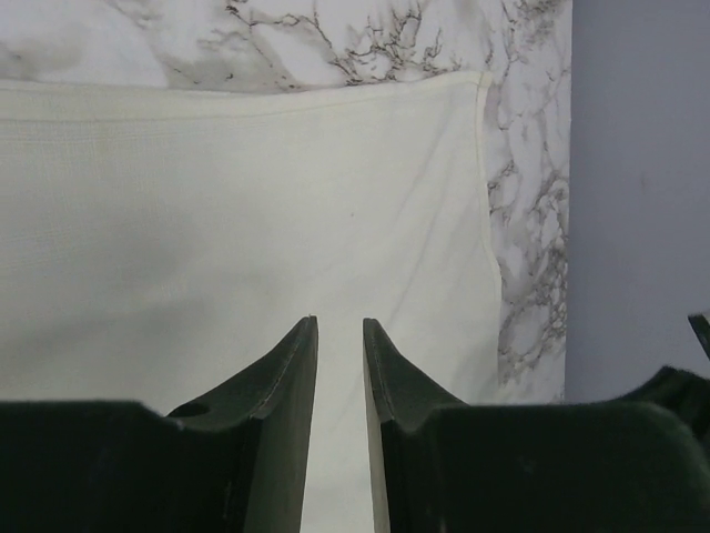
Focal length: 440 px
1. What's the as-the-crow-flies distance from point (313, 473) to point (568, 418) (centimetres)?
23.8
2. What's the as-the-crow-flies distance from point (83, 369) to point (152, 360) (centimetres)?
2.4
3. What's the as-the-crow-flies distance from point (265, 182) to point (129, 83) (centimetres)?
6.6
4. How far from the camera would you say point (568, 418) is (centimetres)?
3.2
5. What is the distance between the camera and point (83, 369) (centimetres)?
15.0
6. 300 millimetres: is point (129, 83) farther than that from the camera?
No
